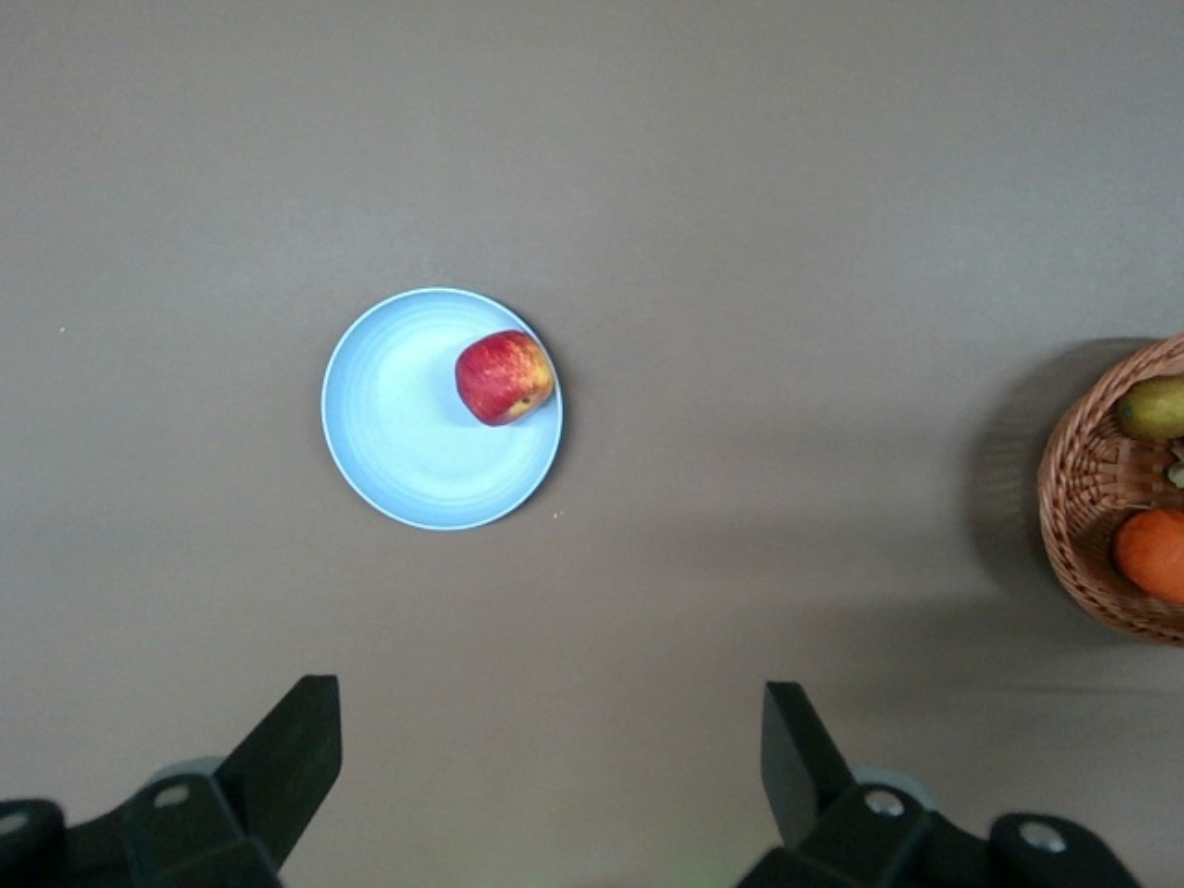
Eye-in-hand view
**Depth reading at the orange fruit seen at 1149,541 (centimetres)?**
53.1

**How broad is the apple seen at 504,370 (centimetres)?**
7.3

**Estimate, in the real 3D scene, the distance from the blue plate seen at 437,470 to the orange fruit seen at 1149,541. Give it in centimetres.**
55.6

